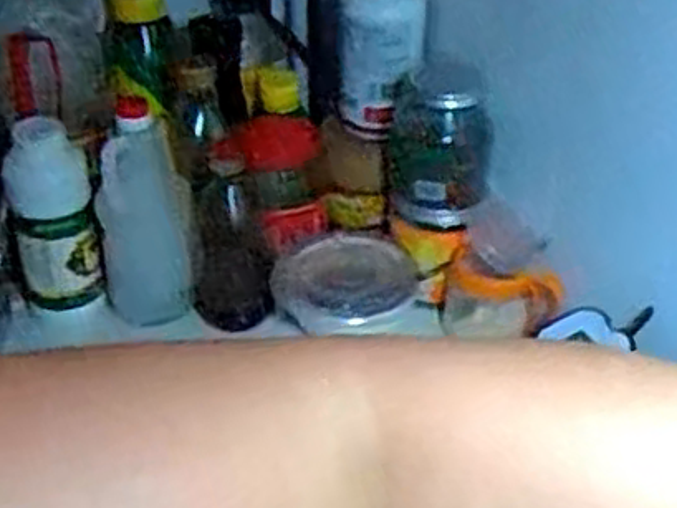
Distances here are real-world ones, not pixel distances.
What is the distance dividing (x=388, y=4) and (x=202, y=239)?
0.929 feet

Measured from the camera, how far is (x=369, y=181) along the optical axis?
1069mm

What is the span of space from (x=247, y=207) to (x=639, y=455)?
728 millimetres

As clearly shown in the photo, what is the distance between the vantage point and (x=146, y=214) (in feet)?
3.222

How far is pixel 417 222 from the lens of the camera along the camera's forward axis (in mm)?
997

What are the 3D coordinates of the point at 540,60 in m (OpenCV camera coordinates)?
(0.185, -0.177, 0.957)

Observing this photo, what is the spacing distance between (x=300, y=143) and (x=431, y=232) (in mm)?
161

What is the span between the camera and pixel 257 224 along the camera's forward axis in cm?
102.0

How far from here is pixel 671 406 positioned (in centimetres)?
32.7

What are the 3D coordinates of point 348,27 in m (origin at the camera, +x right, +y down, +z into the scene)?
(0.010, -0.218, 1.016)

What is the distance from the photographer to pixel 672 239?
3.127ft

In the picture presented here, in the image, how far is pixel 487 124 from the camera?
3.119 feet

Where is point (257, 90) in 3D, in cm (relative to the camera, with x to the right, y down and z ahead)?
(-8.0, -16.3, 106.2)

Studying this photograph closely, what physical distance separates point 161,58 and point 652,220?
508 millimetres

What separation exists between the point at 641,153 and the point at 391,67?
0.251 meters

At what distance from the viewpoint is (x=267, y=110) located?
3.531 feet

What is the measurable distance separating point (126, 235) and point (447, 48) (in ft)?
1.140

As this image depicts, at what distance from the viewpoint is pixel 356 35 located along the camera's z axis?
1012mm
